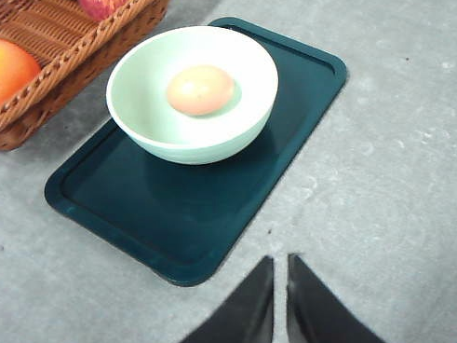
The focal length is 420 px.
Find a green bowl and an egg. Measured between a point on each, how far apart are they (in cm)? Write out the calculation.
Green bowl: pixel (175, 136), depth ~ 37.3 cm
Egg: pixel (202, 89), depth ~ 37.1 cm
Difference across the image ~ 4.8 cm
Depth difference = 37.3 - 37.1 = 0.2 cm
Total distance = sqrt(difference across the image**2 + depth difference**2) = sqrt(4.8**2 + 0.2**2) = 4.8 cm
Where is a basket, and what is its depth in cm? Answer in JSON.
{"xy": [20, 9], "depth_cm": 47.6}
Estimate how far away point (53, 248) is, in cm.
32.6
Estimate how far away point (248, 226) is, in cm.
33.6
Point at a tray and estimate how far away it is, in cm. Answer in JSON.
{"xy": [177, 217], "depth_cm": 33.6}
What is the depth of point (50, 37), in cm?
45.2
